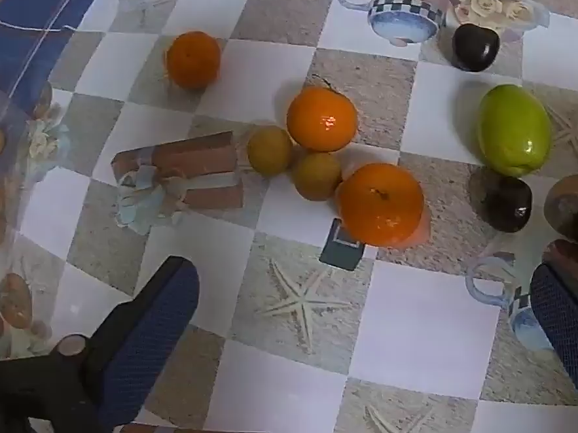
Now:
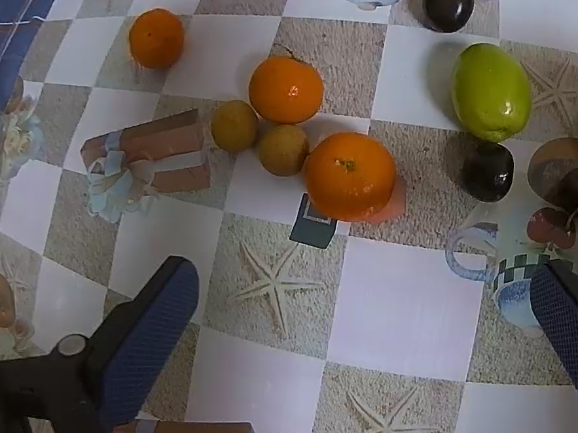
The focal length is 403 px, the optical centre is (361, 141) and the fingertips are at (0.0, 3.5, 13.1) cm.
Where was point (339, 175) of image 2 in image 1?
[373, 202]
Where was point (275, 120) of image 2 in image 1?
[311, 148]
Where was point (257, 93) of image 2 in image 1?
[294, 121]
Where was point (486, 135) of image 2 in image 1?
[508, 170]
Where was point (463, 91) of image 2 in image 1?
[489, 129]
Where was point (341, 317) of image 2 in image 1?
[364, 335]
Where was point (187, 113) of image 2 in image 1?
[222, 134]
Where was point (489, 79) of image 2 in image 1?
[513, 118]
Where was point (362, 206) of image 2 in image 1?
[391, 232]
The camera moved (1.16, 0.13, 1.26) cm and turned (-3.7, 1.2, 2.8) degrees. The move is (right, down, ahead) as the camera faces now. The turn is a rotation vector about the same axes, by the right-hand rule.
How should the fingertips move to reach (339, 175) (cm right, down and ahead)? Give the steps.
In image 1: (373, 202)
Lens distortion: small
Without the rotation = (373, 202) rotated by (3.7, -1.2, -2.8) degrees = (367, 175)
Parallax in x = 367 − 339 = 28 px
Pixels from centre = 367 − 361 = 6 px
Depth = (focal length × move right − pixels from centre × move ahead) / parallax = (403 × 1.16 − 6 × 1.26) / 28 = (467.48 − 7.56) / 28 = 459.92 / 28 = 16.4 cm
Right of the camera = (x − centre x) × depth / focal length = (339 − 361) × 16.4 / 403 = -0.9 cm
Down from the camera = (y − centre y) × depth / focal length = (175 − 141) × 16.4 / 403 = 1.4 cm
Offset = (right, down, depth) − fingertips = (-0.9, 1.4, 16.4) − (0.0, 3.5, 13.1) = (-0.9, -2.1, 3.3) cm
Between the fingers? no
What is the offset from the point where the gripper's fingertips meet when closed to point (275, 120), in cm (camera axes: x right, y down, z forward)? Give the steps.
In image 1: (311, 148)
Lens distortion: small
Without the rotation = (311, 148) rotated by (3.7, -1.2, -2.8) degrees = (302, 125)
Parallax in x = 302 − 275 = 27 px
Pixels from centre = 302 − 361 = -59 px
Depth = (focal length × move right − pixels from centre × move ahead) / parallax = (403 × 1.16 − (-59) × 1.26) / 27 = (467.48 − (-74.34)) / 27 = 541.82 / 27 = 20.1 cm
Right of the camera = (x − centre x) × depth / focal length = (275 − 361) × 20.1 / 403 = -4.3 cm
Down from the camera = (y − centre y) × depth / focal length = (120 − 141) × 20.1 / 403 = -1.0 cm
Offset = (right, down, depth) − fingertips = (-4.3, -1.0, 20.1) − (0.0, 3.5, 13.1) = (-4.3, -4.5, 7.0) cm
Between the fingers? no
